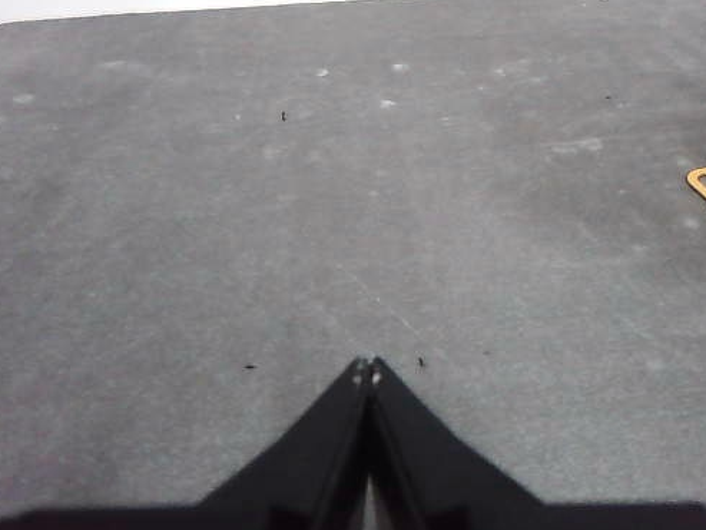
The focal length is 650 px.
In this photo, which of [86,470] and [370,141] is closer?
[86,470]

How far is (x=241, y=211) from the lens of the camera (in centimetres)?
36.9

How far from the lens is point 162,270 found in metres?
0.331

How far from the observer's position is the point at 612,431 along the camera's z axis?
23.9 centimetres

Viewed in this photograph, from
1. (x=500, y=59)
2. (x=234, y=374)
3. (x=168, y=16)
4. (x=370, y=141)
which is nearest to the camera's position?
(x=234, y=374)

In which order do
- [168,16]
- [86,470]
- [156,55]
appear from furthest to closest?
[168,16], [156,55], [86,470]

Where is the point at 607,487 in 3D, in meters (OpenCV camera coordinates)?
(0.086, 0.075, 0.222)

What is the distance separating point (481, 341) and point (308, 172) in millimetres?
172

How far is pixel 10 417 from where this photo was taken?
262mm

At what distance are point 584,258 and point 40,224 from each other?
0.294m

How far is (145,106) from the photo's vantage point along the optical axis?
1.611 ft

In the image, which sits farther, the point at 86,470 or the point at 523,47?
the point at 523,47

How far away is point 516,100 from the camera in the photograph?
0.464 meters

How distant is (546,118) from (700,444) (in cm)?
26.6

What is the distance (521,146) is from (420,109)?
0.086 m

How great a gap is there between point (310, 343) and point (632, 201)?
0.655 ft

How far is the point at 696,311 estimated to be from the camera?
11.24 inches

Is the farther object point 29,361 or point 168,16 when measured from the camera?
point 168,16

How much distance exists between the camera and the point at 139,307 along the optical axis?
1.013 feet

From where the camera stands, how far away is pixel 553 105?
0.454 metres

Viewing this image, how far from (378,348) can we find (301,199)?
0.423 ft

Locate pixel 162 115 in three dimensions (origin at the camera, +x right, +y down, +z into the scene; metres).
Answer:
(-0.139, -0.109, 0.475)

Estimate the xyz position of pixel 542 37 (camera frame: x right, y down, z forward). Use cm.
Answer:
(16.5, -19.8, 56.1)
